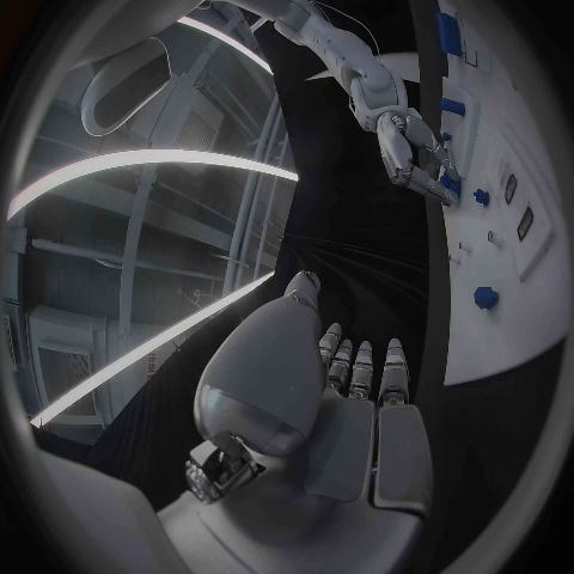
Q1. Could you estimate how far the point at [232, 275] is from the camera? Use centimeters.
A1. Depth: 233.8 centimeters.

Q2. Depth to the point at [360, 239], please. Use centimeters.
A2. It's roughly 112.2 centimeters from the lens.

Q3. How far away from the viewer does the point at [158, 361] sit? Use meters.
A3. 1.747 meters from the camera.

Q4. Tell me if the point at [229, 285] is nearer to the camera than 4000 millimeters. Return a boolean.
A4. true

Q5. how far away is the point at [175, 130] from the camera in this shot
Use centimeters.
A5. The camera is 150.6 centimeters from the point at [175, 130].

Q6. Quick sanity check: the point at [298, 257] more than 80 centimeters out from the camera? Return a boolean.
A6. true

